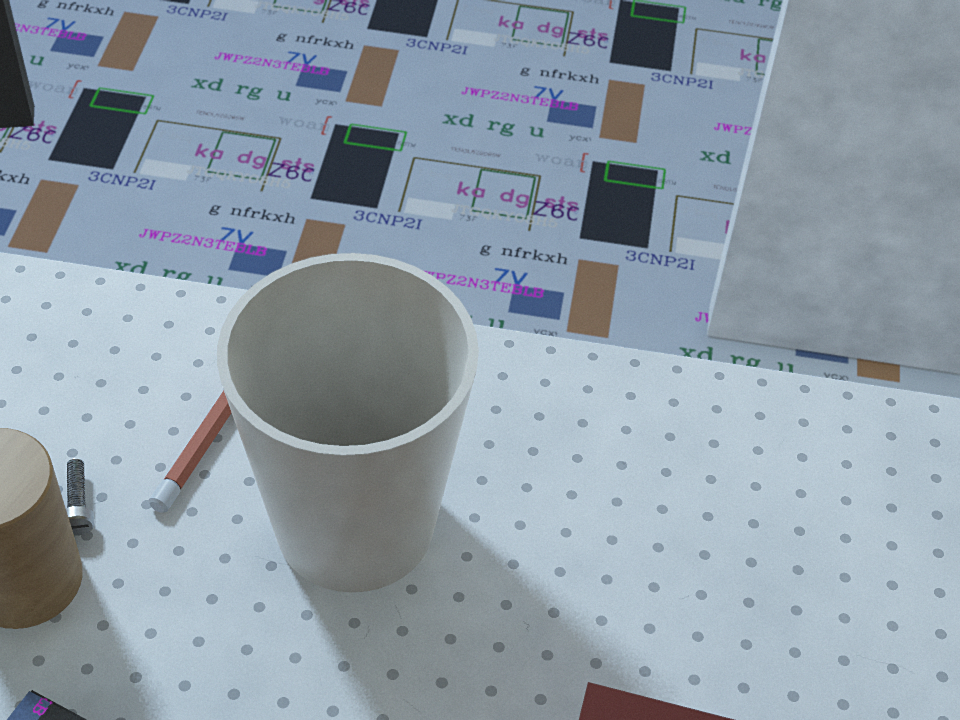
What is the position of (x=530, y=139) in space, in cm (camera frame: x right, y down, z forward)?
(6.6, -28.7, 200.5)

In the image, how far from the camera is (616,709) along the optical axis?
1.390ft

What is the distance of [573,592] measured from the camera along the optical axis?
505 millimetres

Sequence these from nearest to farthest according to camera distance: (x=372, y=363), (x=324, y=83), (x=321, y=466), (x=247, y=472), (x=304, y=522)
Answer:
(x=321, y=466) → (x=304, y=522) → (x=372, y=363) → (x=247, y=472) → (x=324, y=83)

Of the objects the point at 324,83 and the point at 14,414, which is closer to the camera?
the point at 14,414

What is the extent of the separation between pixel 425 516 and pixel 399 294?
6.9 cm

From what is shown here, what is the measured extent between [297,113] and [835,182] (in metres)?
0.757

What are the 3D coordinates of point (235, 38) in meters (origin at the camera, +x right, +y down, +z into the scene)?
(-0.335, -0.441, 2.108)

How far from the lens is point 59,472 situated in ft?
1.726

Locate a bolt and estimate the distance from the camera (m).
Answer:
(77, 499), 0.510 m

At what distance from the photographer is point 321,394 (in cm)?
50.4

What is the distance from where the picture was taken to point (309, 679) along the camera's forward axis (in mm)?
481

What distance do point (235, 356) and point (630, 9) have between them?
1824 millimetres

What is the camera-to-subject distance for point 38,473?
456 millimetres

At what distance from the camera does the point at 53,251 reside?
184.5 centimetres

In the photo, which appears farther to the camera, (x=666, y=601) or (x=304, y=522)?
(x=666, y=601)

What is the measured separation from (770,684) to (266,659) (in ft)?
0.523

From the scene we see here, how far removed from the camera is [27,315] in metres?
0.569
